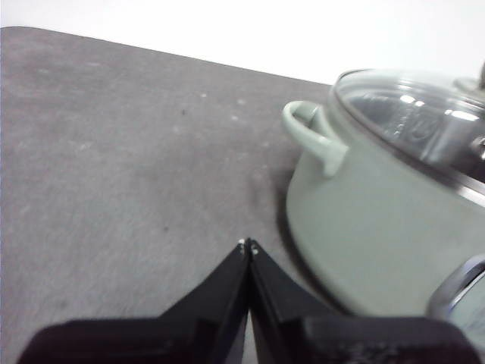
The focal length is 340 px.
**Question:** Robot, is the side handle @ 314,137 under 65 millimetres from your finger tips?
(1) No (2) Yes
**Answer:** (1) No

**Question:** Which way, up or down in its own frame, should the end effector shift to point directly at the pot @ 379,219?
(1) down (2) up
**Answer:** (1) down

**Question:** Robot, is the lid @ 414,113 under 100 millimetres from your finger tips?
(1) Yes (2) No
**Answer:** (2) No

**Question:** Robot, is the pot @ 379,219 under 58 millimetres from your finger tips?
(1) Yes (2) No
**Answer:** (2) No

